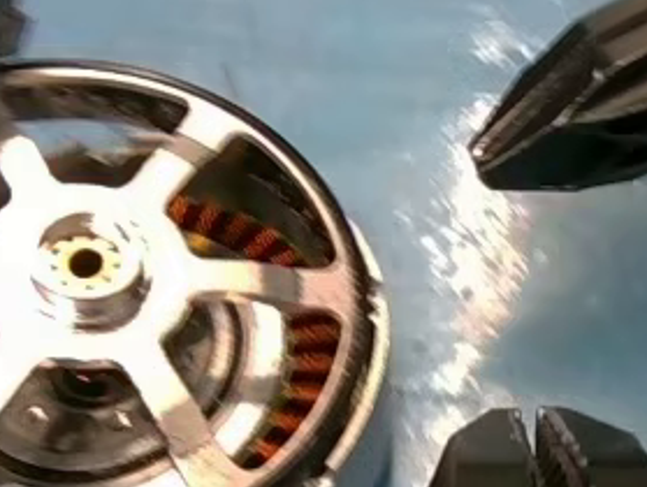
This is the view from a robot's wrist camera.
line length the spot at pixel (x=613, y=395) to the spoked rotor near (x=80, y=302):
10 cm.
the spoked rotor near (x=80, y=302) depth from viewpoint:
14 cm.
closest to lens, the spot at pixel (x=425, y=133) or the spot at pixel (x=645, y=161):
The spot at pixel (x=645, y=161).
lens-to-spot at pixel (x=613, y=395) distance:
17 cm.
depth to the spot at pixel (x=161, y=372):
13 cm.
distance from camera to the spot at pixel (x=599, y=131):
15 cm.
